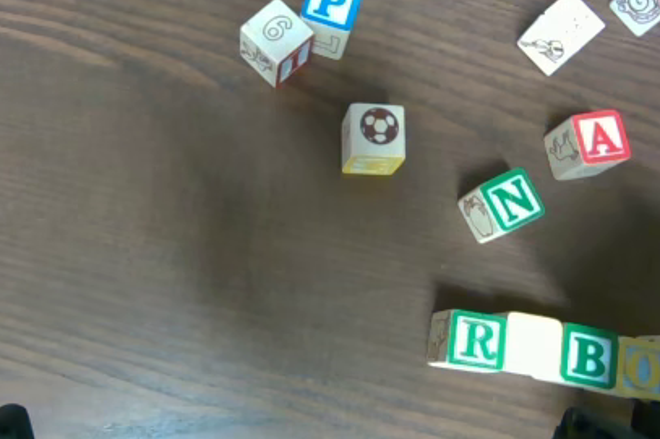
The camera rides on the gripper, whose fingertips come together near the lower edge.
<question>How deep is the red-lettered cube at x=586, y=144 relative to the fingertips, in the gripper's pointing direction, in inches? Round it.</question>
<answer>9 in.</answer>
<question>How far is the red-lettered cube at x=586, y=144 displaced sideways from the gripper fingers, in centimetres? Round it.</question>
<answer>Maybe 17 cm to the right.</answer>
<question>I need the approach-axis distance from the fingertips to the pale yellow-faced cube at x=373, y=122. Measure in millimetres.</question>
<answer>215 mm along the approach axis.</answer>
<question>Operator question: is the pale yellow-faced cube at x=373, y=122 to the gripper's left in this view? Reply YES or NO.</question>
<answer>NO</answer>
